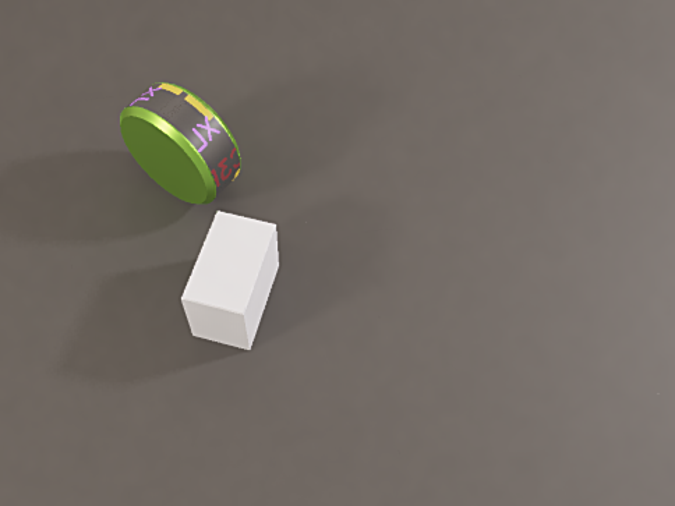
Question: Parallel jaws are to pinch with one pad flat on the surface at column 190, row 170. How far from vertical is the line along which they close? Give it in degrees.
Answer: 89 deg.

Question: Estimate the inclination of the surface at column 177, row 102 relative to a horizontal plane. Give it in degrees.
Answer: 4 deg.

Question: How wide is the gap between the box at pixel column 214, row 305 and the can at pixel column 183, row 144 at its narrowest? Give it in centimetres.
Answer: 2.5 centimetres.

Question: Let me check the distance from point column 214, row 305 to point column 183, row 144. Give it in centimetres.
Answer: 10.7 centimetres.

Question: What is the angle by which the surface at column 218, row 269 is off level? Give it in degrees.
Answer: 0 deg.

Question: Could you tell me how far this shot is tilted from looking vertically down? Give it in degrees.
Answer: 31 deg.

